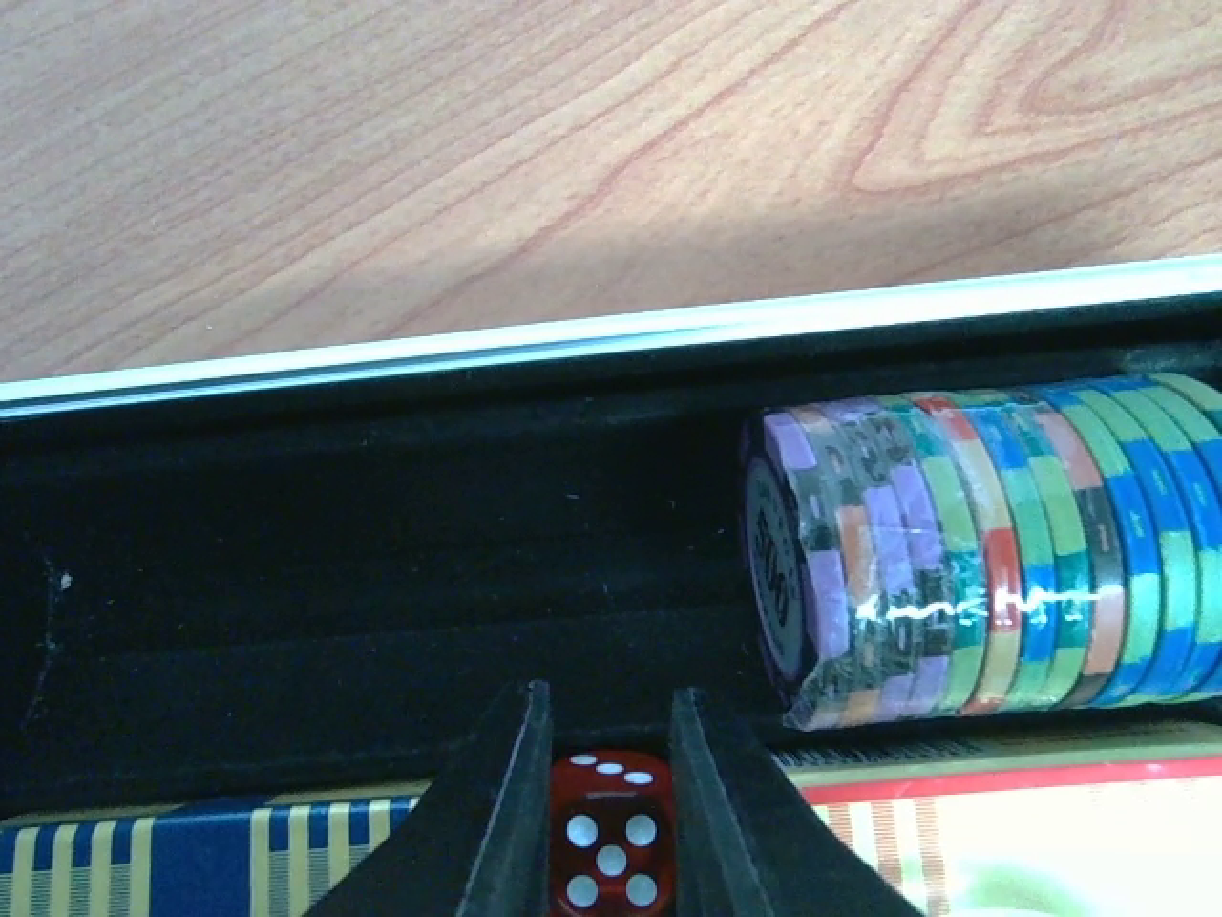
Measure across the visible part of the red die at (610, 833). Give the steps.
Physical size: about 1.4 cm
Edges: (552, 833), (673, 833)
Size in the image = 673 - 552 = 121 px
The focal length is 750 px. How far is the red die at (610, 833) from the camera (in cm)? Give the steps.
Distance from the camera = focal length * physical size / size in the image = 750 * 1.4 / 121 = 8.7 cm
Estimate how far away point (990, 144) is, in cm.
12.8
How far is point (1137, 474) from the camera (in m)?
0.08
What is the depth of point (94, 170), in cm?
13.5
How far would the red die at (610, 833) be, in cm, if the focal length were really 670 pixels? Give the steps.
Distance from the camera = focal length * physical size / size in the image = 670 * 1.4 / 121 = 7.8 cm
